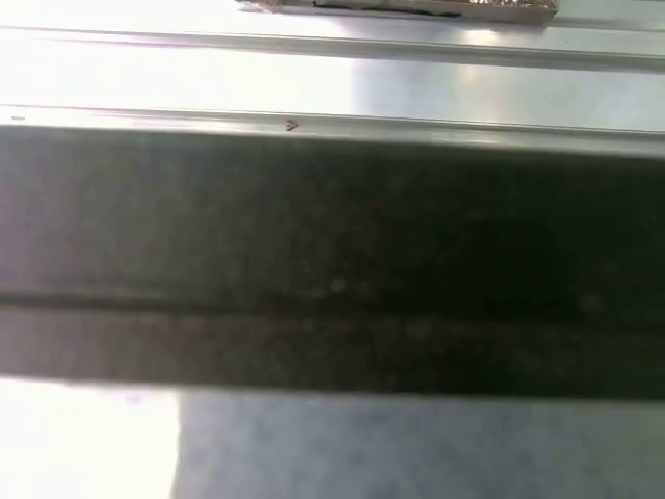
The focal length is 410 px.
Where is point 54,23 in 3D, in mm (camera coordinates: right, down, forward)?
(-137, -114, 202)

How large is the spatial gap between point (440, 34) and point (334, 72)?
57 mm

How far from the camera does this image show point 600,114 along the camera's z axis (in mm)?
207

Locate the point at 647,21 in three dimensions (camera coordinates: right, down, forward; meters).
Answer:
(0.165, -0.121, 0.212)

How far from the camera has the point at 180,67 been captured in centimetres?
20.3

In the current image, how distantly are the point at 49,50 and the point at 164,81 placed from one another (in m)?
0.059

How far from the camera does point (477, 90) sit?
0.678ft

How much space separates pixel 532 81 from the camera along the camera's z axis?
208 mm

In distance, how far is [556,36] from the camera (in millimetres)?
209

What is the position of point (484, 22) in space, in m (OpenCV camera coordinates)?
(0.079, -0.118, 0.208)

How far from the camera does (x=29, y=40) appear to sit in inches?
7.94

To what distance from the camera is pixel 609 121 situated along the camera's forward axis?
20.7cm

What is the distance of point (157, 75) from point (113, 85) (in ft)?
0.072

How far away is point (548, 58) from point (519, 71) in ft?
0.056

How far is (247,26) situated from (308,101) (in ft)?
0.159

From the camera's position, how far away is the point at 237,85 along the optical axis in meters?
0.204

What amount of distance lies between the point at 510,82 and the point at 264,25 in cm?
12.7

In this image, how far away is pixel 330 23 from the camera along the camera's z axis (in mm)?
206
